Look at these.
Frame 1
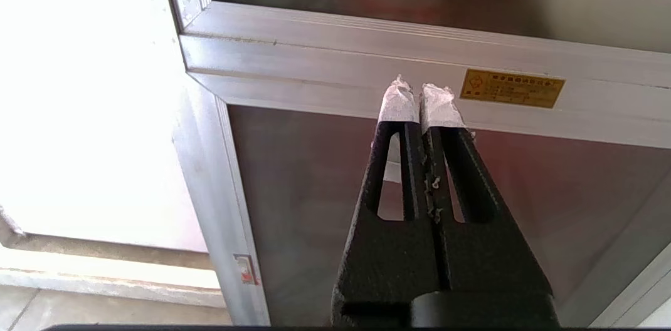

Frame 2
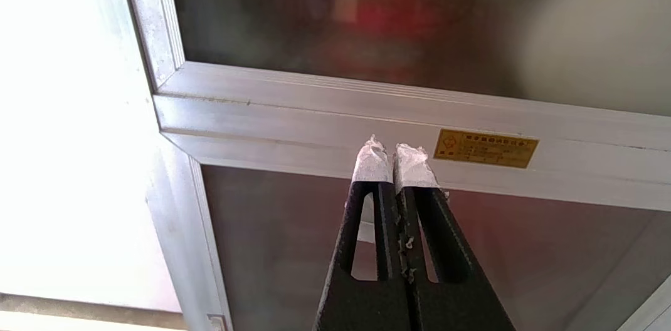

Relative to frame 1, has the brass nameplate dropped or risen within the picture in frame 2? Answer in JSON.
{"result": "dropped"}
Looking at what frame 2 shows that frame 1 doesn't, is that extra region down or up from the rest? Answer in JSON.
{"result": "up"}
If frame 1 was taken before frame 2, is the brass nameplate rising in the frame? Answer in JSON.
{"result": "no"}
